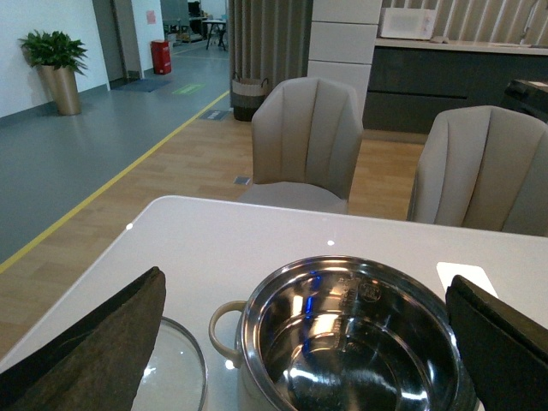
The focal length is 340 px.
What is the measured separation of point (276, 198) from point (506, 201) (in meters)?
0.848

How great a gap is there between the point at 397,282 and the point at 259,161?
1170 mm

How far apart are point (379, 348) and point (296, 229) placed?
37.1cm

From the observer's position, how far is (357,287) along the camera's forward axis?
439mm

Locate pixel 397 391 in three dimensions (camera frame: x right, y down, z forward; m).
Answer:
(0.146, 0.213, 0.398)

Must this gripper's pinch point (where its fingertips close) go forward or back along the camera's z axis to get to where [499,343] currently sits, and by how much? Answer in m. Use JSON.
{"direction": "back", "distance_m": 0.023}

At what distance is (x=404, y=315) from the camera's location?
0.412 meters

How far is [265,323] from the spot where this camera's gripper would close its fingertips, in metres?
0.302

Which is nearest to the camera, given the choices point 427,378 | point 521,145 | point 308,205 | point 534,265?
point 427,378

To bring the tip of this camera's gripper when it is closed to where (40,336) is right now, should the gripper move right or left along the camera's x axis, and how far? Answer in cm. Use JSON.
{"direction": "left", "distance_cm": 35.0}

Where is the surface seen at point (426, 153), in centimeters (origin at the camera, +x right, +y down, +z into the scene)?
(49.6, -18.3, 110.2)

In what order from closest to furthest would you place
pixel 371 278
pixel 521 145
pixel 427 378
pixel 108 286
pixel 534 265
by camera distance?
pixel 427 378 → pixel 371 278 → pixel 108 286 → pixel 534 265 → pixel 521 145

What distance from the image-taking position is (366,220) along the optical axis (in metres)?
0.804

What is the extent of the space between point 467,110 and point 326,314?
100.0 centimetres

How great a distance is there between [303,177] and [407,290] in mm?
1228

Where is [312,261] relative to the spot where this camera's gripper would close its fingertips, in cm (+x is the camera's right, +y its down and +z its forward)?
(4.2, 4.4, 33.7)

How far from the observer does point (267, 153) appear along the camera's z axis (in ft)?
5.005

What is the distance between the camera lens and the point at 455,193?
116.2cm

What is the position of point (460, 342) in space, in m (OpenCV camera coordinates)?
(0.051, 0.036, 0.093)

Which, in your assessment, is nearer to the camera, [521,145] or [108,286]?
[108,286]

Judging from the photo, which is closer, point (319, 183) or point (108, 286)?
point (108, 286)

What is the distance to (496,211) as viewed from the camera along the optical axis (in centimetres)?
117.1

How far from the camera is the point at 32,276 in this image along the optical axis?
5.422 feet

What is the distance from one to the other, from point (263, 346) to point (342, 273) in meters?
0.136

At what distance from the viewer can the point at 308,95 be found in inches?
57.73

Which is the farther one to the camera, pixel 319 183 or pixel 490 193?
pixel 319 183

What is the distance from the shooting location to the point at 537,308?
1.924ft
